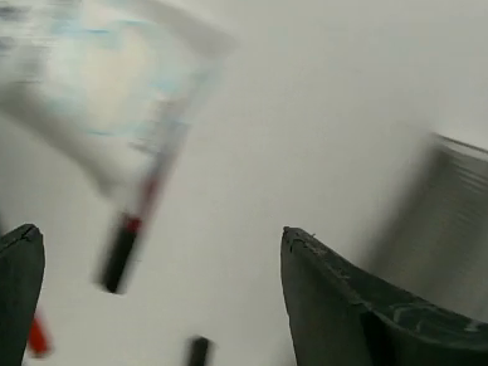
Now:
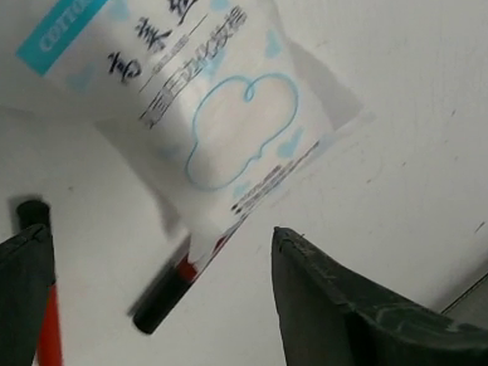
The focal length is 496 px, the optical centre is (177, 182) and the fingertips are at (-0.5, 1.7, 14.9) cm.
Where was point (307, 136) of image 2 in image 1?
[184, 71]
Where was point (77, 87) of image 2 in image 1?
out of view
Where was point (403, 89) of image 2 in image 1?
[276, 15]
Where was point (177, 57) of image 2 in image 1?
[42, 26]
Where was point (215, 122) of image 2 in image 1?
[92, 72]
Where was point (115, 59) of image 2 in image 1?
out of view
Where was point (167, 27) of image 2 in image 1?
[27, 3]
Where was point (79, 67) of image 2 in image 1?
out of view
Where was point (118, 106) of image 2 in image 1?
[5, 74]
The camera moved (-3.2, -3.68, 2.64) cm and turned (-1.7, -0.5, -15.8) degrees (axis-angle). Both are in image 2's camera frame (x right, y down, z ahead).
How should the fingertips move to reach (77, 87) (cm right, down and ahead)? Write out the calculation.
Match in image 1: out of view, so can't triangulate
Depth ≈ 14.7 cm
Right of the camera = (x - centre x) × depth / focal length = (77 - 177) × 14.7 / 496 = -3.0 cm
Down from the camera = (y - centre y) × depth / focal length = (87 - 182) × 14.7 / 496 = -2.8 cm
From the fingertips = (right, down, depth) - fingertips = (-3.0, -2.8, 14.7) - (-0.5, 1.7, 14.9) = (-2.5, -4.5, -0.2) cm
Would closing now pinch that exact spot? no
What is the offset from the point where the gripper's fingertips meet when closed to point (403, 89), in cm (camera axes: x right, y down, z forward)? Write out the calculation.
Match in image 1: (276, 15)
Lens distortion: small
Without the rotation = (276, 15) rotated by (1.7, 0.5, 15.8) degrees = (326, 33)
Disparity in x = 326 - 403 = -77 px
Pixels from centre = 326 - 177 = 149 px
Depth = (focal length × move right - pixels from centre × move ahead) / disparity = (496 × (-3.2) - 149 × 2.64) / (-77) = (-1587.2 - 393.36) / (-77) = -1980.56 / (-77) = 25.7 cm
Right of the camera = (x - centre x) × depth / focal length = (403 - 177) × 25.7 / 496 = 11.7 cm
Down from the camera = (y - centre y) × depth / focal length = (89 - 182) × 25.7 / 496 = -4.8 cm
From the fingertips = (right, down, depth) - fingertips = (11.7, -4.8, 25.7) - (-0.5, 1.7, 14.9) = (12.2, -6.5, 10.8) cm
Would closing now pinch that exact spot? no
